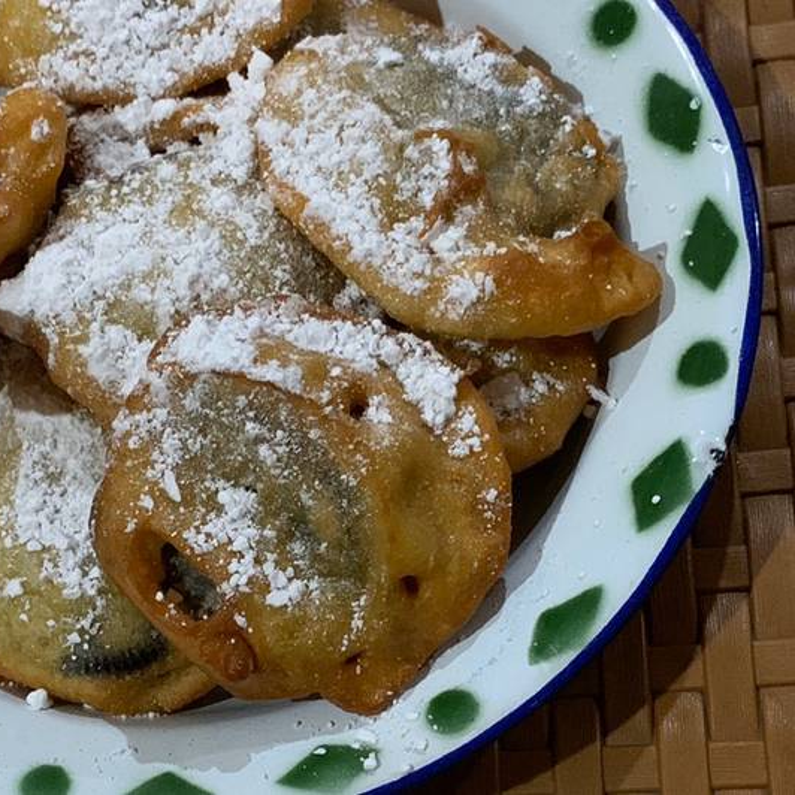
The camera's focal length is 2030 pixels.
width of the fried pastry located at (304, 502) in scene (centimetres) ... 7.2
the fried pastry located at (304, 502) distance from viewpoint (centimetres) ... 36.2
